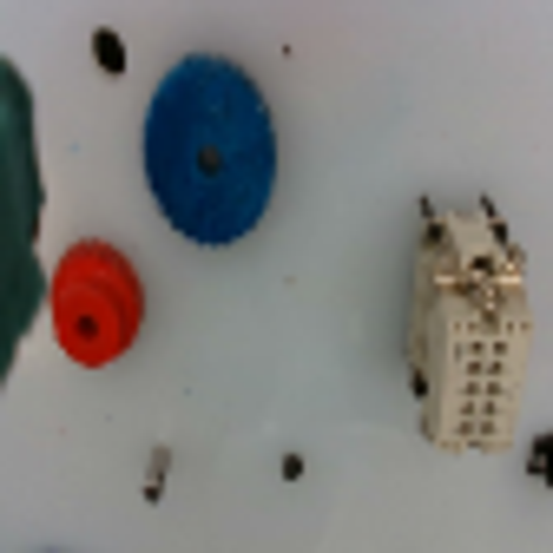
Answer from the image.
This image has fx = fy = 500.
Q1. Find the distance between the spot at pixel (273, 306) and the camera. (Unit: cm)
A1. ~31.9 cm

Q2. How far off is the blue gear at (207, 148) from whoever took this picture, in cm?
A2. ~27.5 cm

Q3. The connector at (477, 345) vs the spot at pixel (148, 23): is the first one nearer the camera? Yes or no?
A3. yes

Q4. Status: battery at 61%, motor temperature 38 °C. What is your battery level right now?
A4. My battery is at 61%.

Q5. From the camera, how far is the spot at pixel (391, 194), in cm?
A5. ~29.2 cm

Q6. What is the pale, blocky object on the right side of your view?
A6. A beige multi-pin connector

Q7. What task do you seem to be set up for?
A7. Picking or sorting small mechanical parts

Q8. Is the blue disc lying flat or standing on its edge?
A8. Lying flat

